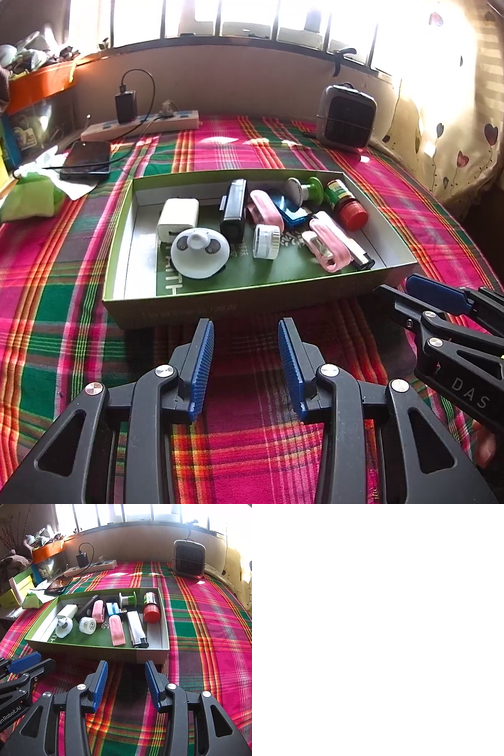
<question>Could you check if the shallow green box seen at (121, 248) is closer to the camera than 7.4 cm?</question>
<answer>Nope</answer>
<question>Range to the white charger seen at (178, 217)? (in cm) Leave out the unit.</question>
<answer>19.4</answer>
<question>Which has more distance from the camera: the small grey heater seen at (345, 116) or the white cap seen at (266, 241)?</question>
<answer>small grey heater</answer>
